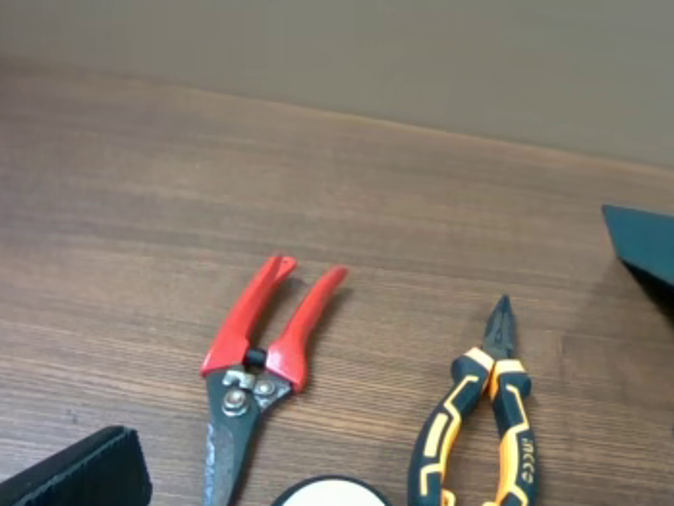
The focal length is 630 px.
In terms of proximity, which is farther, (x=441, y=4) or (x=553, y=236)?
(x=441, y=4)

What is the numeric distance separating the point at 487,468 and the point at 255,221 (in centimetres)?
24.0

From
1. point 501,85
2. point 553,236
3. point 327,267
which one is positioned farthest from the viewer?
point 501,85

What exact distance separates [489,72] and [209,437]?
1.389ft

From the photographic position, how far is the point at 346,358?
1.138 ft

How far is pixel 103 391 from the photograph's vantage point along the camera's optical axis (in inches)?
12.73

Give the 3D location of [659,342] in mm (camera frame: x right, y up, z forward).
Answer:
(202, -57, 368)

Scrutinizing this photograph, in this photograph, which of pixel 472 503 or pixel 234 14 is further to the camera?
pixel 234 14

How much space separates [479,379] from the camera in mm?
311

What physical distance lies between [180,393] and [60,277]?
12.0cm

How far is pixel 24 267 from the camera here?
39.7cm

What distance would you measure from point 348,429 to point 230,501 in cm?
6.2

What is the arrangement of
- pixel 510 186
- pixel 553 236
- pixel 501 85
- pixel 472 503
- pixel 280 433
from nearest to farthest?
pixel 472 503
pixel 280 433
pixel 553 236
pixel 510 186
pixel 501 85

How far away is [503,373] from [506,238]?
0.163 metres

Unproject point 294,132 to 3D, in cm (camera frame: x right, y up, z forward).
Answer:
(-3.6, 10.9, 57.7)

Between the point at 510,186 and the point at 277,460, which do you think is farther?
the point at 510,186

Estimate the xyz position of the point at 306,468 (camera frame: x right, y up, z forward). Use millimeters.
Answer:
(-13, -96, 289)

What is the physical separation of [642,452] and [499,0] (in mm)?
400

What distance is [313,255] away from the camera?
0.424 metres

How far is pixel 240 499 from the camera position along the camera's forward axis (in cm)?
27.6

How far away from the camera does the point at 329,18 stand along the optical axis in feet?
1.887

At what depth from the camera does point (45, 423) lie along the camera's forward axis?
0.306 m

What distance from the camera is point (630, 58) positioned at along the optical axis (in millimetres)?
532
